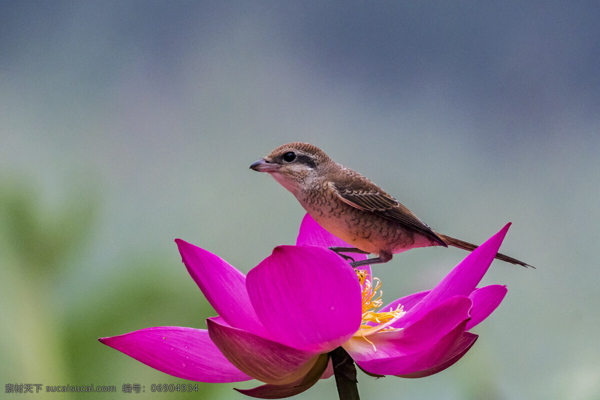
In this image, which is closer: the pink petal with vein located at (x=177, y=354) or the bird located at (x=353, y=206)? Answer in a sentence. Answer: Pretty sure it's the pink petal with vein.
Would you say the spot at (x=362, y=205) lies more than 30 cm from where the camera is? True or false? Answer: true
How far is the spot at (x=418, y=232) from where the picture was taken in centimeters? Tell me briefly. Answer: About 52.8 cm from the camera.
Identify whichever of the spot at (x=375, y=215) and the spot at (x=330, y=288) lies farther from the camera. Tell me briefly. Answer: Looks like the spot at (x=375, y=215).
Not the pixel distance, the real one: how far is the pink petal with vein located at (x=177, y=354) from the bird located at (x=353, y=206) in centimeters? Tell me briefly. Answer: Approximately 16.1 cm.
